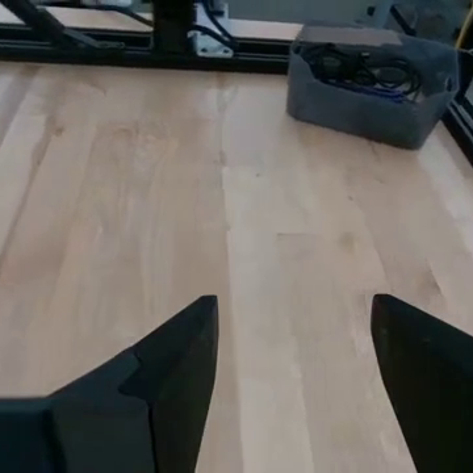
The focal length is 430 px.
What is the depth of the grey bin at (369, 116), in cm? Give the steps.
Actual size ≈ 17.7 cm
Edge pixels: (290, 64), (449, 102)
Size in pixels = √((449 - 290)² + (102 - 64)²) = 163 px
Distance = focal length × actual size / size in pixels = 430 × 17.7 / 163 = 46.7 cm
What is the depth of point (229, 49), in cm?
58.3
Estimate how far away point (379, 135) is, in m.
0.499
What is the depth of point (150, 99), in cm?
52.1
